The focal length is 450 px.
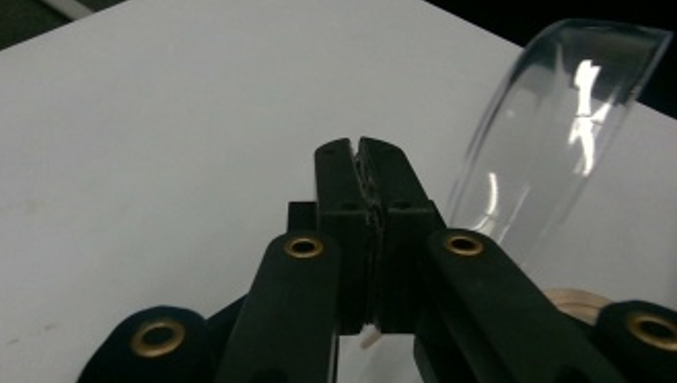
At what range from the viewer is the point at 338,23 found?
0.433 metres

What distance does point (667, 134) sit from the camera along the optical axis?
1.459ft

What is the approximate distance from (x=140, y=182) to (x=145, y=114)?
0.060 m

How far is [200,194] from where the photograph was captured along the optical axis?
26.3cm

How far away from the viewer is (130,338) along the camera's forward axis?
0.195 feet

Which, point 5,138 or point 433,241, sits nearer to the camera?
point 433,241

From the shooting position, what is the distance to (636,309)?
63 millimetres

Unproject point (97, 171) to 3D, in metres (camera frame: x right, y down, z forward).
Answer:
(-0.141, -0.011, 0.255)

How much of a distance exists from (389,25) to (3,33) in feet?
4.429

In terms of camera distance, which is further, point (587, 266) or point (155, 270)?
point (587, 266)

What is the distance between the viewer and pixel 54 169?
0.248 m

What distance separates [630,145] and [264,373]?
46.0 cm

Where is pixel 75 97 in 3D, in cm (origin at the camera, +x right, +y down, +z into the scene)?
(-17.5, -6.2, 28.8)

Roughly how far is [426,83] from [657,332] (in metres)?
0.361

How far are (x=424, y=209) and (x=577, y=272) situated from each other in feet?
0.854

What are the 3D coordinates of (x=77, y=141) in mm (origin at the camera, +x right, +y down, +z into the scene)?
(-159, -31, 265)

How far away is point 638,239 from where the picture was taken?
33.3 cm

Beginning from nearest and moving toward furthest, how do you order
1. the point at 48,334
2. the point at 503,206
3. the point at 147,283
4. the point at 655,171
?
the point at 48,334
the point at 147,283
the point at 503,206
the point at 655,171

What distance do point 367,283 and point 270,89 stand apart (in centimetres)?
27.7

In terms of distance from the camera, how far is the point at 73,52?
31.5 cm

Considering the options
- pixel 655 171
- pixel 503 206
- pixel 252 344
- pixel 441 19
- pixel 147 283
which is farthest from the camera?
pixel 441 19

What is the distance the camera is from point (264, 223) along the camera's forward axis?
261mm

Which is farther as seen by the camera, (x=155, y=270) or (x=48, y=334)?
(x=155, y=270)
